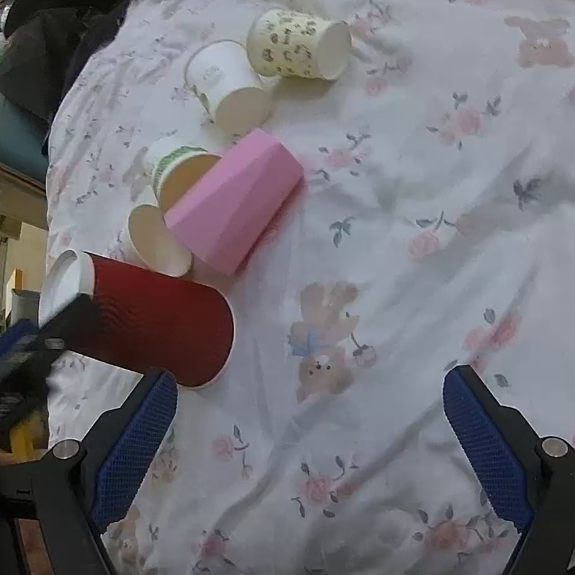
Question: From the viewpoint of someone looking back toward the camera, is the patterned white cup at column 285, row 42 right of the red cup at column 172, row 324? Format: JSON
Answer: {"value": "no"}

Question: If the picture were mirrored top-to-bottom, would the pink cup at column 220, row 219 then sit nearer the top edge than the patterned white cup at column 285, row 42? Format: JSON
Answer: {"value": "yes"}

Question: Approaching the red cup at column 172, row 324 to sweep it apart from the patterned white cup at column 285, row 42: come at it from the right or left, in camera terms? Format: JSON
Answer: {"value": "right"}

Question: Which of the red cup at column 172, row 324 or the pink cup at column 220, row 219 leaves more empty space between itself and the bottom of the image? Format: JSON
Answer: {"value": "the pink cup"}

